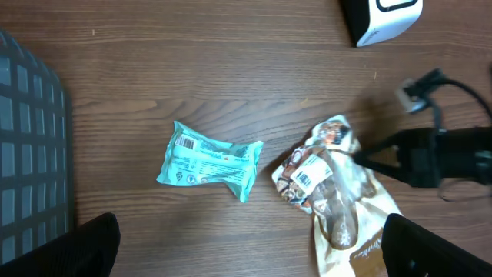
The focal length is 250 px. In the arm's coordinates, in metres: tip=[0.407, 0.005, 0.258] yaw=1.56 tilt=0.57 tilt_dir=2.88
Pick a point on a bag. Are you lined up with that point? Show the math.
Bag: at (331, 185)
Going straight down, the gripper lands at: (217, 182)
Offset right in the picture ≈ 0.168 m
Offset up in the picture ≈ -0.005 m
Picture right, in the arm's axes = (cos(yaw), sin(yaw)) = (cos(1.56), sin(1.56)) = (0.011, 1.000)
Picture up, in the arm's axes = (-sin(yaw), cos(yaw)) = (-1.000, 0.011)
Move = offset right × picture right + offset up × picture up = 0.168 × (0.011, 1.000) + (-0.005) × (-1.000, 0.011) = (0.007, 0.168) m
Target = tip + move = (0.407, 0.005) + (0.007, 0.168) = (0.414, 0.173) m
Length of the move = √(0.007² + 0.168²) = 0.168 m
Lined up (within 0.02 m)? 0.168 ≥ 0.02, so no
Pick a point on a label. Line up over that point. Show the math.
Label: at (308, 171)
Going straight down, the gripper lands at: (217, 182)
Offset right in the picture ≈ 0.130 m
Offset up in the picture ≈ 0.015 m
Picture right, in the arm's axes = (cos(yaw), sin(yaw)) = (cos(1.56), sin(1.56)) = (0.011, 1.000)
Picture up, in the arm's axes = (-sin(yaw), cos(yaw)) = (-1.000, 0.011)
Move = offset right × picture right + offset up × picture up = 0.130 × (0.011, 1.000) + 0.015 × (-1.000, 0.011) = (-0.014, 0.130) m
Target = tip + move = (0.407, 0.005) + (-0.014, 0.130) = (0.393, 0.135) m
Length of the move = √((-0.014)² + 0.130²) = 0.131 m
Lined up before the move (within 0.02 m)? 0.131 ≥ 0.02, so no
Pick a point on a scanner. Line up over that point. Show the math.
Scanner: at (382, 18)
Going straight down, the gripper lands at: (217, 182)
Offset right in the picture ≈ 0.224 m
Offset up in the picture ≈ 0.231 m
Picture right, in the arm's axes = (cos(yaw), sin(yaw)) = (cos(1.56), sin(1.56)) = (0.011, 1.000)
Picture up, in the arm's axes = (-sin(yaw), cos(yaw)) = (-1.000, 0.011)
Move = offset right × picture right + offset up × picture up = 0.224 × (0.011, 1.000) + 0.231 × (-1.000, 0.011) = (-0.229, 0.227) m
Target = tip + move = (0.407, 0.005) + (-0.229, 0.227) = (0.178, 0.232) m
Length of the move = √((-0.229)² + 0.227²) = 0.322 m
Lined up before the move (within 0.02 m)? 0.322 ≥ 0.02, so no
